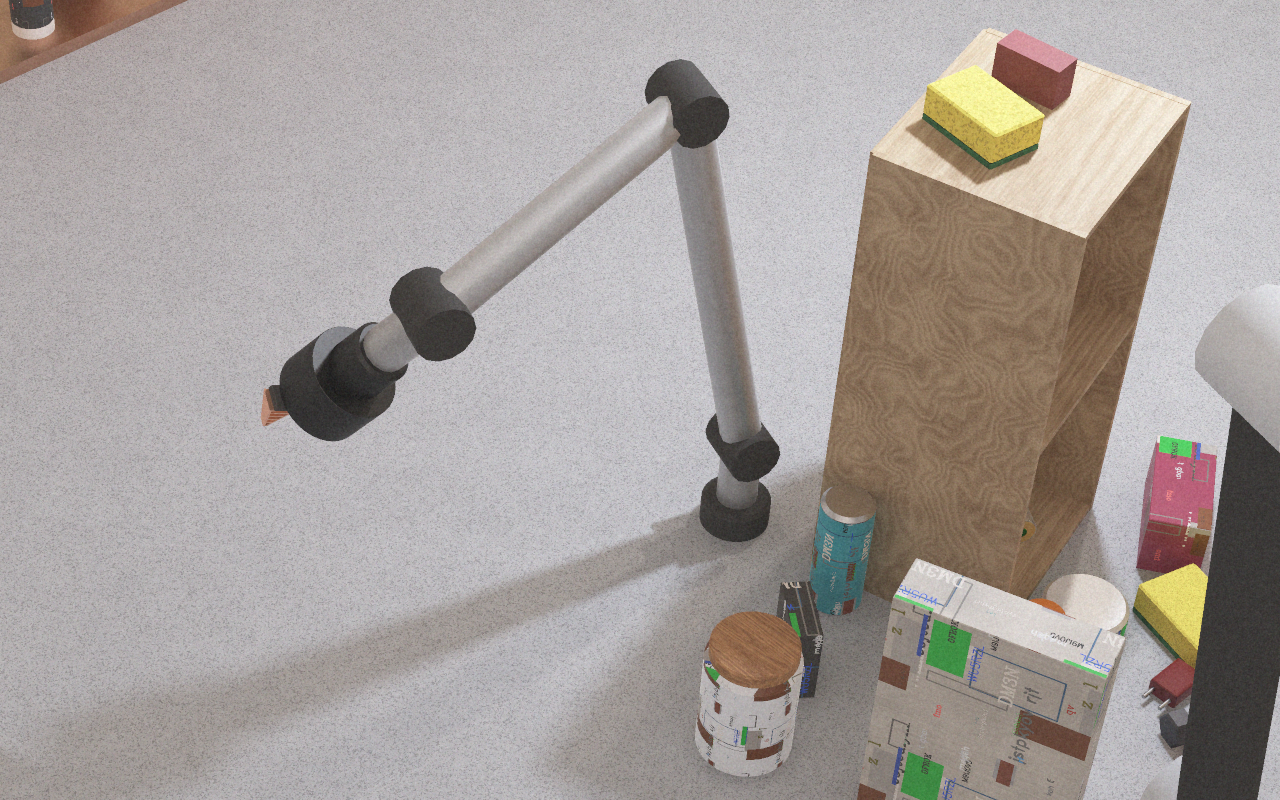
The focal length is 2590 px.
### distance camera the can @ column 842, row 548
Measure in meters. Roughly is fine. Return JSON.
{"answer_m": 2.4}

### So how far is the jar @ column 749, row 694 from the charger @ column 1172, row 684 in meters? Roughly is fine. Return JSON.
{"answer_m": 0.4}

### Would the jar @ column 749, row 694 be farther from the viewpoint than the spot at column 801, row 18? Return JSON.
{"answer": false}

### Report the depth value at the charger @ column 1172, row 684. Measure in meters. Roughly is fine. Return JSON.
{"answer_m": 2.4}

